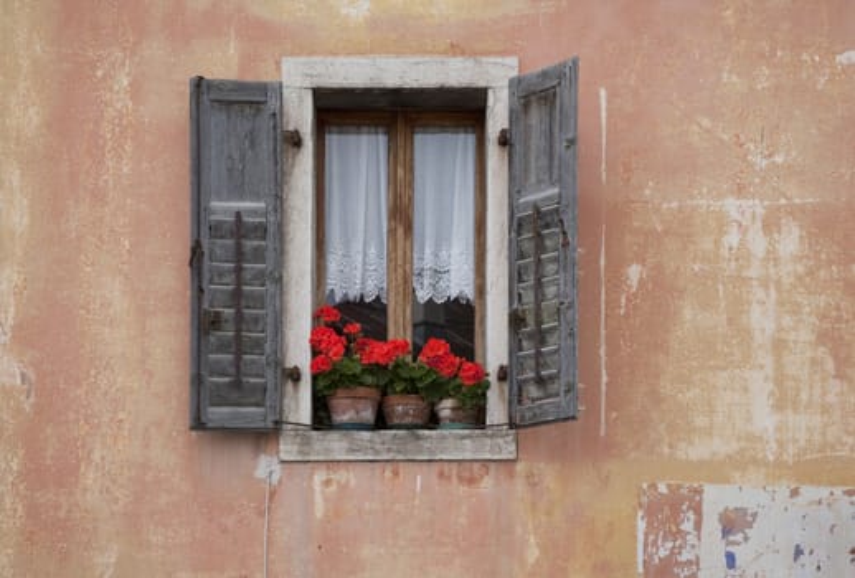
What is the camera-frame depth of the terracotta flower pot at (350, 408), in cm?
1246.9
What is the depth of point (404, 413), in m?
12.49
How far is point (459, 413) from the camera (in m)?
12.51
